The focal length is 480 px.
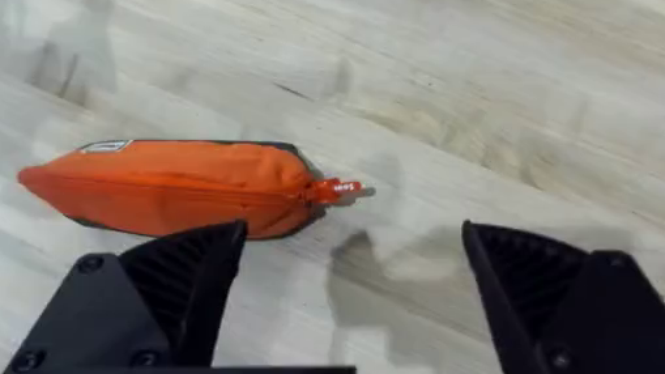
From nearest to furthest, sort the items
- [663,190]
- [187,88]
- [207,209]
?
[207,209] → [663,190] → [187,88]

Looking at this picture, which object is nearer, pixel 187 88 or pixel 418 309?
pixel 418 309

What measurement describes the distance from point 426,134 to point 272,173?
14.4 centimetres

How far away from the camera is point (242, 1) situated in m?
0.459

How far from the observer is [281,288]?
421 mm

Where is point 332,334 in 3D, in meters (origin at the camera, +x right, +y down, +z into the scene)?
(0.000, 0.126, 0.409)

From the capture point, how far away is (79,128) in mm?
468

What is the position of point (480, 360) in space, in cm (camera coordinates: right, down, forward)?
(12.2, 14.3, 38.9)

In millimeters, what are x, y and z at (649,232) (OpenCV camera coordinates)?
(259, 37, 380)

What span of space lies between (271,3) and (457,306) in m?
0.324

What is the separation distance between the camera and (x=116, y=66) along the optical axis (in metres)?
0.471

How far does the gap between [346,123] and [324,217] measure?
0.284 feet

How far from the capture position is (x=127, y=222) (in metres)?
0.385

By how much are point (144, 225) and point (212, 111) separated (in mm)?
126

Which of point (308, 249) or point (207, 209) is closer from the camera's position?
point (207, 209)

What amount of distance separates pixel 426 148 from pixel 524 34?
0.132 m

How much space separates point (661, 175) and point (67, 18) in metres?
0.566

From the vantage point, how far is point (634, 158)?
38.9 cm

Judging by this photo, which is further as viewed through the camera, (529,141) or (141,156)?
(529,141)

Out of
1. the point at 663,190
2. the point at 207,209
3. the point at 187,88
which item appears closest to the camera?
the point at 207,209

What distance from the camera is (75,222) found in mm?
458

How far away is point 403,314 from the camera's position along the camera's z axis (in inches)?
15.86

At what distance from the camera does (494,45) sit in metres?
0.418
